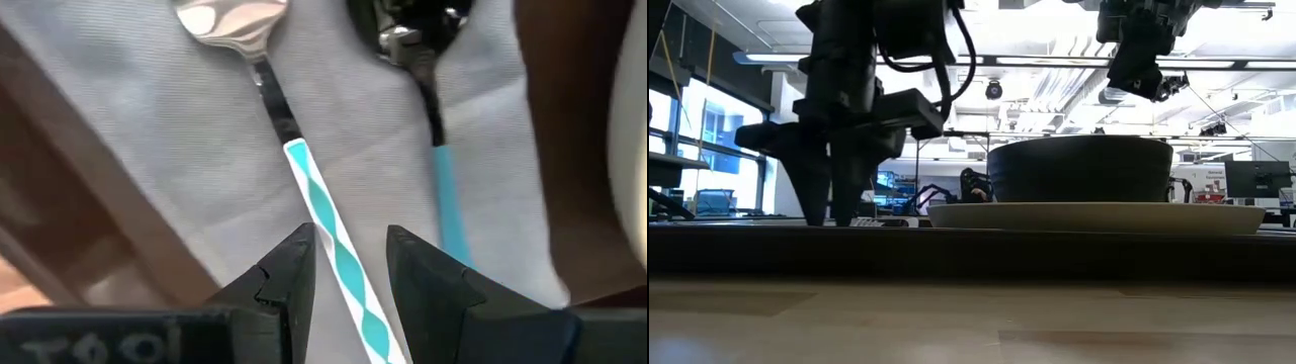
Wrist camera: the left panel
EE-frame delta to the teal-striped spoon handle at (338, 252)	Left 0.5cm, then down 0.8cm, then forward 0.7cm.
side offset the grey napkin at (152, 120)	Left 6.1cm.
vertical aim offset for the grey napkin at (152, 120), gripper frame	Up 4.1cm.
